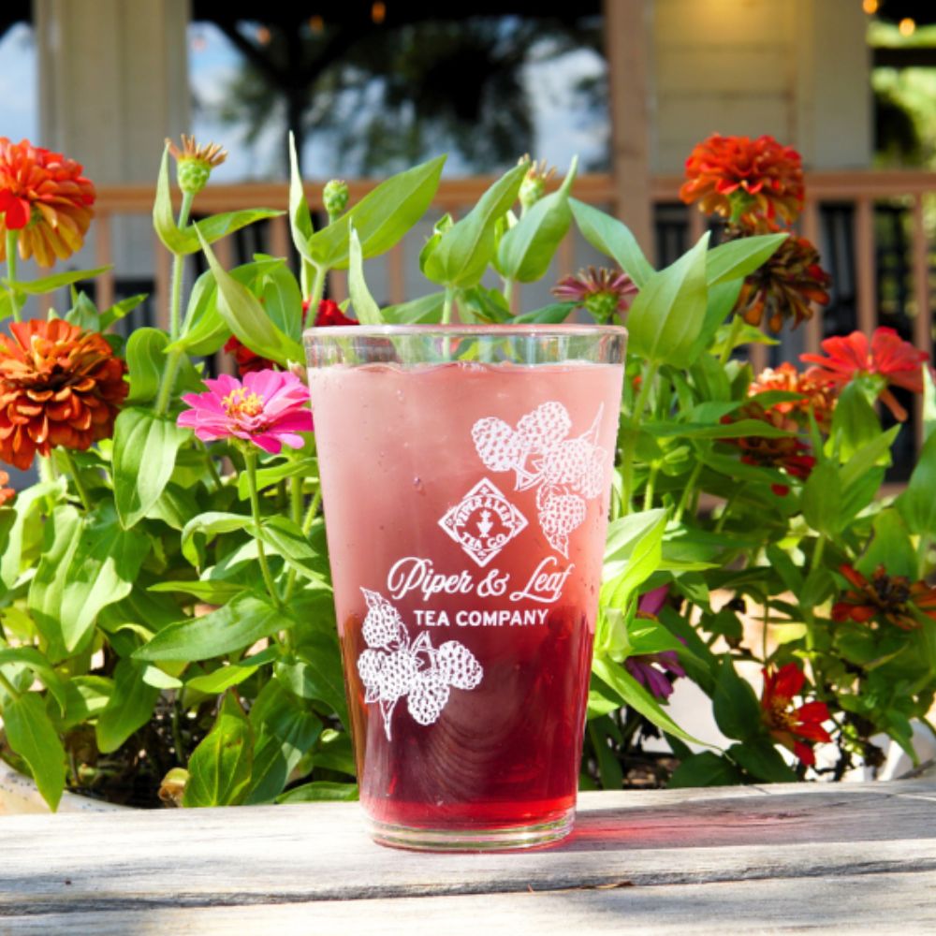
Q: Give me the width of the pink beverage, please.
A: 7.4cm.
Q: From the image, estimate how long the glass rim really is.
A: 8.9cm.
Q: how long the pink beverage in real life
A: 14.4cm.
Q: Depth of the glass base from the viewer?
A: 63.6cm.
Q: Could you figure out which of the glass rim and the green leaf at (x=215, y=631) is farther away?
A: The green leaf.
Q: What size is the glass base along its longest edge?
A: 5.5cm.
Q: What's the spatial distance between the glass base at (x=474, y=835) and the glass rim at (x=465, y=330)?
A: 14.0cm.
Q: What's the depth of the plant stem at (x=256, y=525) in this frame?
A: 80.1cm.
